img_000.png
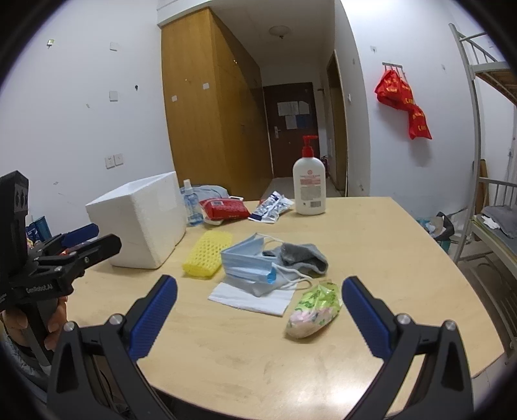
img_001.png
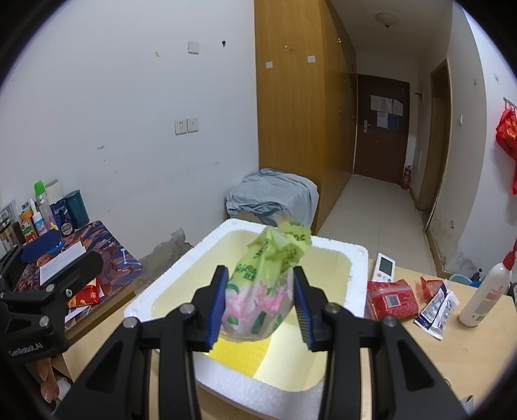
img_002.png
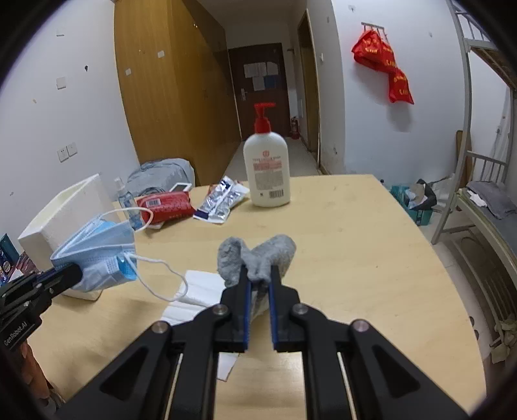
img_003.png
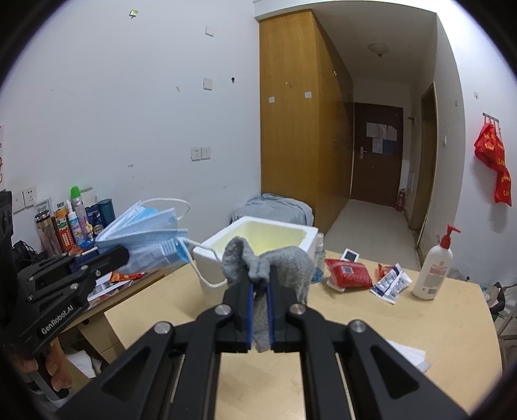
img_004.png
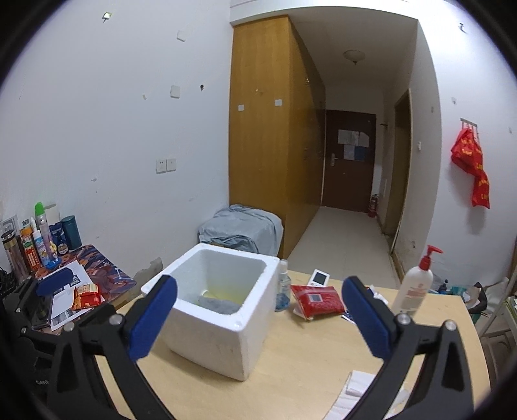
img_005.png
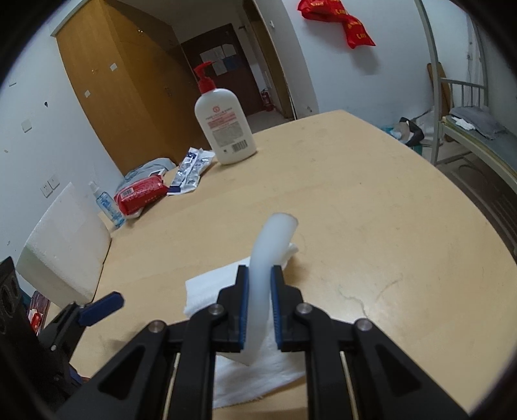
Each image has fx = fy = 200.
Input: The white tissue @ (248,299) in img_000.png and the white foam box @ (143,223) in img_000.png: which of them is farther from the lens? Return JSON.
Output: {"result": "white foam box"}
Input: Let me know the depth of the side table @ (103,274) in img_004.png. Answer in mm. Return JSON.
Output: {"result_mm": 494}
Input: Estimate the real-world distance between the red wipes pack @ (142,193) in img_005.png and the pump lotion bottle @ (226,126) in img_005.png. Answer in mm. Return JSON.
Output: {"result_mm": 214}
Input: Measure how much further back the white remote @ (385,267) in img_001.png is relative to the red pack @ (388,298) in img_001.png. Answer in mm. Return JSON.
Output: {"result_mm": 111}
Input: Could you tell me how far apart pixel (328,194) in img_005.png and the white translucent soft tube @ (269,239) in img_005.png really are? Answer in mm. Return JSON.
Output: {"result_mm": 128}
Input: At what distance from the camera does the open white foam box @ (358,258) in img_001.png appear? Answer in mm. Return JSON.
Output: {"result_mm": 177}
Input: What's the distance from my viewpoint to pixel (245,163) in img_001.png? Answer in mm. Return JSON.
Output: {"result_mm": 1588}
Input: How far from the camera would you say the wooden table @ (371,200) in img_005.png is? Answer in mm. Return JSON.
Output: {"result_mm": 196}
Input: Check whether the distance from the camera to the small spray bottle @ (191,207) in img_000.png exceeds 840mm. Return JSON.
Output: {"result": false}
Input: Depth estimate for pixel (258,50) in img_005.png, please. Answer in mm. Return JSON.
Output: {"result_mm": 2279}
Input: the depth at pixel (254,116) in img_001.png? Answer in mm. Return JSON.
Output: {"result_mm": 1516}
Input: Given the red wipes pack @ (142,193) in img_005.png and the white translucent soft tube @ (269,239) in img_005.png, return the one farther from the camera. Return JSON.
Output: {"result": "red wipes pack"}
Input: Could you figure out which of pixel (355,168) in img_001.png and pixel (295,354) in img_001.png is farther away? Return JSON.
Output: {"result": "pixel (355,168) in img_001.png"}
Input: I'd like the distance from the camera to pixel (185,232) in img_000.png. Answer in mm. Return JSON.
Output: {"result_mm": 494}
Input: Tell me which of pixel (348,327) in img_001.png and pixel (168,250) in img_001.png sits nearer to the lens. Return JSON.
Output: {"result": "pixel (348,327) in img_001.png"}
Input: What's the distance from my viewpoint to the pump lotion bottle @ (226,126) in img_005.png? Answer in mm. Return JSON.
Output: {"result_mm": 317}
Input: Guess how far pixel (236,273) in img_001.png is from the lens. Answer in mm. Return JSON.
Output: {"result_mm": 112}
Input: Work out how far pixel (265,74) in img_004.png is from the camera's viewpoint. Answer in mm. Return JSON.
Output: {"result_mm": 1415}
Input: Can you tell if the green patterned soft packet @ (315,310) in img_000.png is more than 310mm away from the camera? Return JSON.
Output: {"result": false}
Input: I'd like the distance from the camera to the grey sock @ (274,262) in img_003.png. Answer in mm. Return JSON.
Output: {"result_mm": 122}
